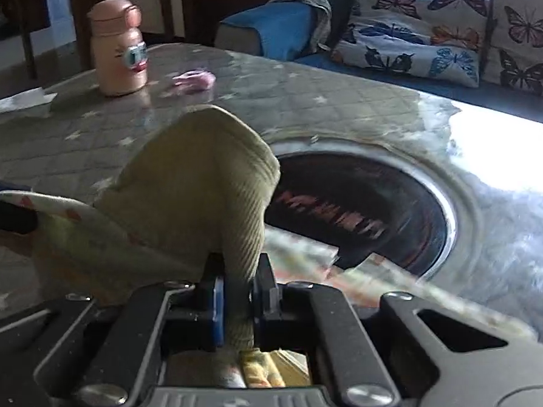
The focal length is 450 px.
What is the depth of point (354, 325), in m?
0.078
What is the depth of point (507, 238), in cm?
36.6
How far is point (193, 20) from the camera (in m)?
2.995
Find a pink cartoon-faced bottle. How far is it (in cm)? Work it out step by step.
Location: (119, 50)
Edge pixels: (91, 50), (144, 42)
Size in pixels = sqrt((144 - 91)^2 + (50 - 42)^2) = 54 px
Real size ≈ 8.8 cm
Depth = focal length * real size / size in pixels = 450 * 8.8 / 54 = 73.3 cm
